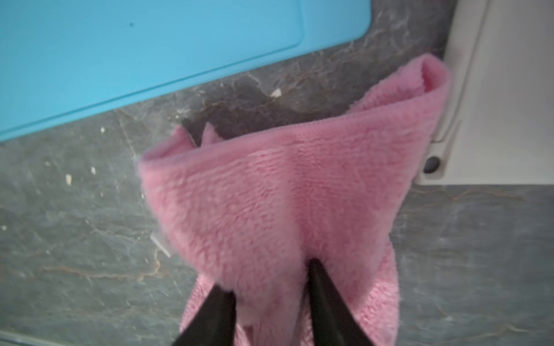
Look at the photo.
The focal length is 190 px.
farther target (the point at (83, 152), the point at (142, 20)): the point at (83, 152)
viewer distance to the point at (179, 70): 88 millimetres
the point at (304, 18) camera distance: 78 millimetres
distant one of the point at (253, 39), the point at (175, 334): the point at (175, 334)
measured depth of the point at (370, 127): 72 millimetres
